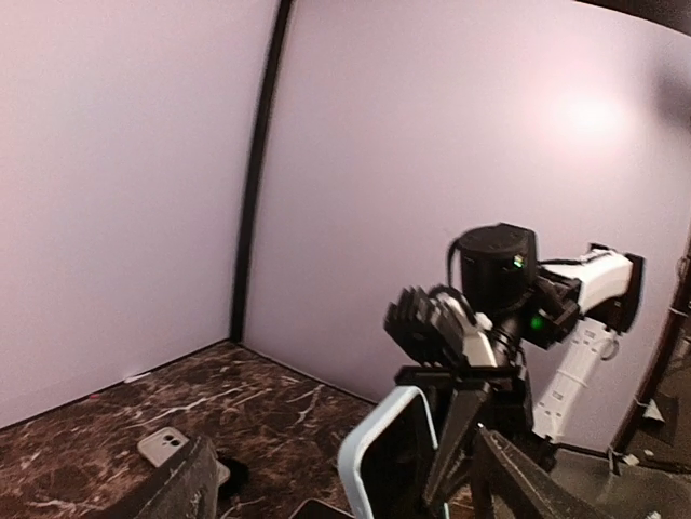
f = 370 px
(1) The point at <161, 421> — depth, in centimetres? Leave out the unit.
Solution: 58.1
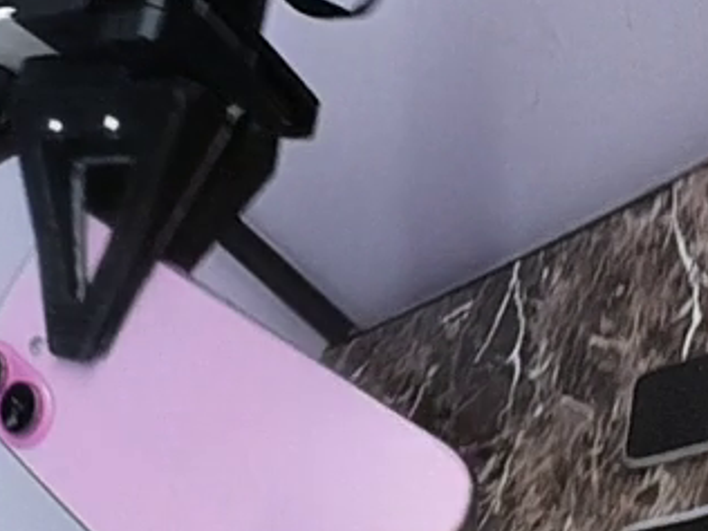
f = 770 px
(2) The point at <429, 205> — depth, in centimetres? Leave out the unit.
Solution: 81.0
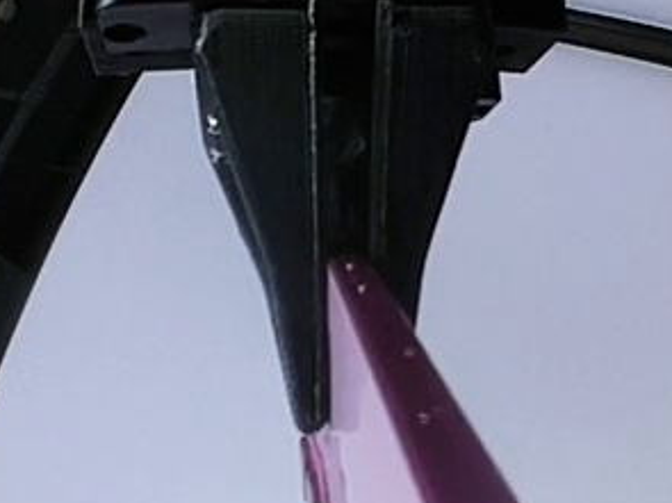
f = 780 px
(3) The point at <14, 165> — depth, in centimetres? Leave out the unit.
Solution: 234.5
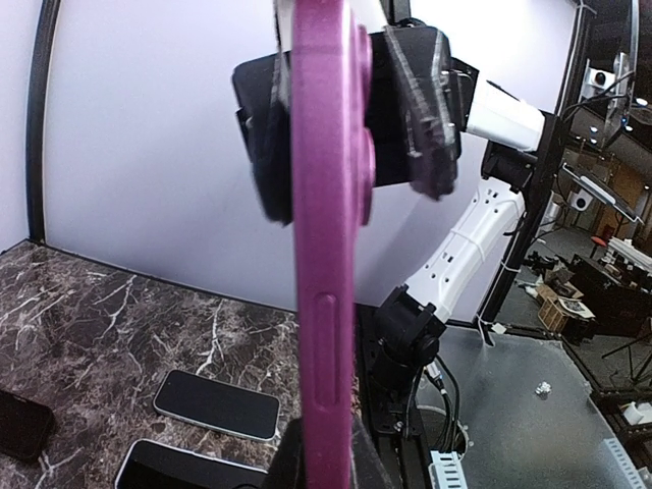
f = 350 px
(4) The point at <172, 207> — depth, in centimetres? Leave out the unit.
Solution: 60.9
